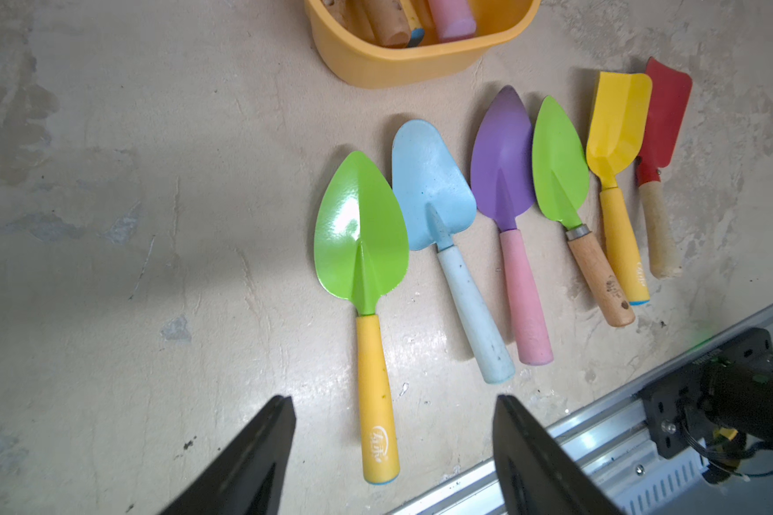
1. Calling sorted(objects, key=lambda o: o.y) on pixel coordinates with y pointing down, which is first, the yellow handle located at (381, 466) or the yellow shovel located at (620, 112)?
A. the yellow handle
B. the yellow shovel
B
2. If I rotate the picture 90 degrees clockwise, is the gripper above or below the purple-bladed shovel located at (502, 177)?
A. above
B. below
A
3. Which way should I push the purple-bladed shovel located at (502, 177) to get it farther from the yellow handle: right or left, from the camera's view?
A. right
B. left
A
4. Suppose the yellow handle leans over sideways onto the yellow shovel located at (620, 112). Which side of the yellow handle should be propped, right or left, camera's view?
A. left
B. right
B
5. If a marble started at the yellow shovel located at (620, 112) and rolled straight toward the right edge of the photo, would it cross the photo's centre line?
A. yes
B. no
B
